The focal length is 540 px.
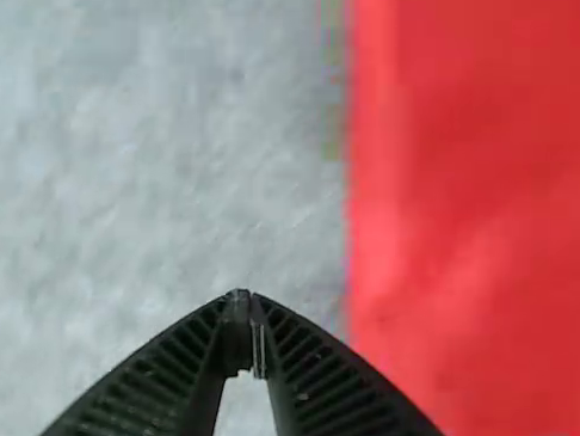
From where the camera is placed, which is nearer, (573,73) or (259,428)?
(573,73)

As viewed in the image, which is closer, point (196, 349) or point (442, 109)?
point (196, 349)

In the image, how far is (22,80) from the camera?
14.8 cm

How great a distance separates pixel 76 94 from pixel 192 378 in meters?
0.092

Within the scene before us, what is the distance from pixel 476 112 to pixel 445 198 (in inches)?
1.05

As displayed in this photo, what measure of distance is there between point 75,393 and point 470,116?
0.163m

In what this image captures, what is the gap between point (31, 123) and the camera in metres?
0.153

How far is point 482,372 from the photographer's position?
18.9 centimetres

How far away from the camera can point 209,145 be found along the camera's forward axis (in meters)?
0.157

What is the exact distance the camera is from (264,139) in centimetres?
15.6

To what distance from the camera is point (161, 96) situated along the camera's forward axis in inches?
5.92

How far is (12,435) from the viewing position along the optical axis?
20.3cm

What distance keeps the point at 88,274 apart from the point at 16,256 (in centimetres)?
2.3

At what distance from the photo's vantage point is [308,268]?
175 mm

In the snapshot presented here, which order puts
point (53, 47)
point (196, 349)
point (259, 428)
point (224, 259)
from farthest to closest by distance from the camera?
point (259, 428) > point (224, 259) > point (53, 47) > point (196, 349)

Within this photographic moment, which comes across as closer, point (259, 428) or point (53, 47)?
point (53, 47)

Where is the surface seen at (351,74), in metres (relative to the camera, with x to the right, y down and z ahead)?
(0.017, -0.039, 0.149)

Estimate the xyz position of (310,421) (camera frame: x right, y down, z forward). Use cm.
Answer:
(0.3, 3.3, 8.9)

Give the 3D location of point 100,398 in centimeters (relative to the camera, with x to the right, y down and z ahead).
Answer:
(-3.2, 3.1, 9.2)

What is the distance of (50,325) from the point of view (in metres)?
0.183

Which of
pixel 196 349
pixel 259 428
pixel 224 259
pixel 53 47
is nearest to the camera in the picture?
pixel 196 349

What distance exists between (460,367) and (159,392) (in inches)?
4.97

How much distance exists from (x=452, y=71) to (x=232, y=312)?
88 millimetres
